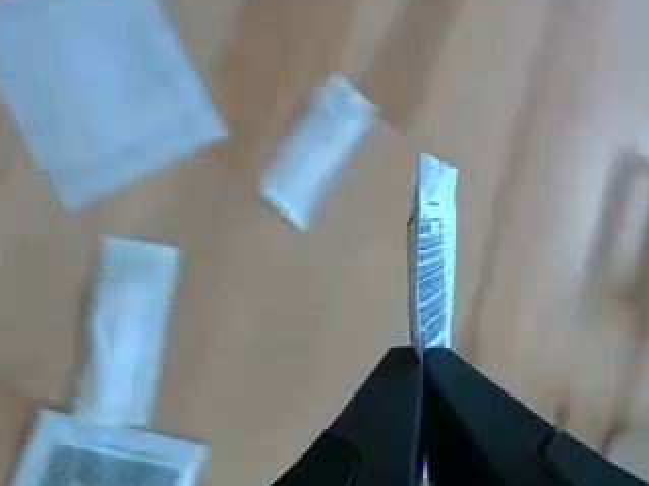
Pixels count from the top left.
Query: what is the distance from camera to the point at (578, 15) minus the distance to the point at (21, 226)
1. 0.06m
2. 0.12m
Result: 2.
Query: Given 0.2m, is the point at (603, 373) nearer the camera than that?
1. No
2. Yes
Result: 1.
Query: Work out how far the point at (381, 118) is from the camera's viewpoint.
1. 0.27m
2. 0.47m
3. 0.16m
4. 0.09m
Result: 1.
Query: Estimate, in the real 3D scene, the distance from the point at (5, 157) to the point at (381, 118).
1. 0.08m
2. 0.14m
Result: 2.
